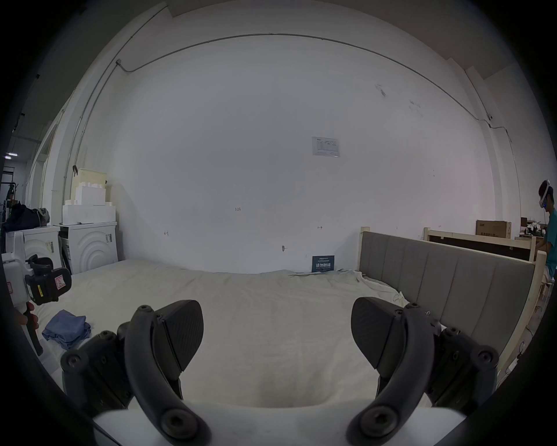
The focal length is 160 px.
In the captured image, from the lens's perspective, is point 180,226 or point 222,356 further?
point 180,226

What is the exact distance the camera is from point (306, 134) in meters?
1.173

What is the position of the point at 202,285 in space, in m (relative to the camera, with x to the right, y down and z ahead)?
(-0.445, 0.359, 0.851)

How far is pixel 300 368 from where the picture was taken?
331 mm

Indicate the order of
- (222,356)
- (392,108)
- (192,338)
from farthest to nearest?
(392,108) → (222,356) → (192,338)

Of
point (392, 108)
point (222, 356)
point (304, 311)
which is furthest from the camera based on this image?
point (392, 108)

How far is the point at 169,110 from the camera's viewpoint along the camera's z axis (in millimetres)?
1125

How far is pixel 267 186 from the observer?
1186 millimetres

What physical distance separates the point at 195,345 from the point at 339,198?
1.267 m

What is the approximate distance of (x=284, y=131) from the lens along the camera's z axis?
1.169m

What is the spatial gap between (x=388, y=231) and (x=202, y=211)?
1542 millimetres

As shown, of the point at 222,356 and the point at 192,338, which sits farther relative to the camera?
the point at 222,356

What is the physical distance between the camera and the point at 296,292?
818 millimetres

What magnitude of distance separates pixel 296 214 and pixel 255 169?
45.0 centimetres

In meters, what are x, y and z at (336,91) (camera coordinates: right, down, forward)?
(0.534, -1.222, 1.153)

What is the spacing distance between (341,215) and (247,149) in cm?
88.4

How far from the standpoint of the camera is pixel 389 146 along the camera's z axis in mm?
1186

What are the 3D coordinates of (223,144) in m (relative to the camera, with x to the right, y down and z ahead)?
(-0.436, -0.622, 1.164)

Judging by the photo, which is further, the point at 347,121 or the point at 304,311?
the point at 347,121

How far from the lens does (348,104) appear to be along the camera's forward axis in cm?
116.1

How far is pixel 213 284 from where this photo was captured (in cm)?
88.6

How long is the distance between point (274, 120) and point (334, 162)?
0.595m

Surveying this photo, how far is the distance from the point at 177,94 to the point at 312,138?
1435 millimetres
